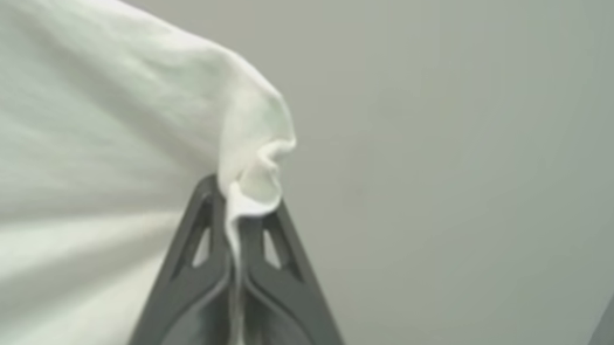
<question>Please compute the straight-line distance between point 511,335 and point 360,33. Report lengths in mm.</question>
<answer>That's roughly 339 millimetres.</answer>
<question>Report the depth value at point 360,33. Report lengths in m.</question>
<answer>Point 360,33 sits about 0.489 metres away.</answer>
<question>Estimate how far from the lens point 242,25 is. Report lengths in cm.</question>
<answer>Point 242,25 sits about 48.4 centimetres away.</answer>
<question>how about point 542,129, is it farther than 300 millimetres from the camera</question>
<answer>yep</answer>
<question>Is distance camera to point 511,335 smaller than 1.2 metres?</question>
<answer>yep</answer>
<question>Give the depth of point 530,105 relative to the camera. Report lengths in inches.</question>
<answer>I'd say 20.3 inches.</answer>
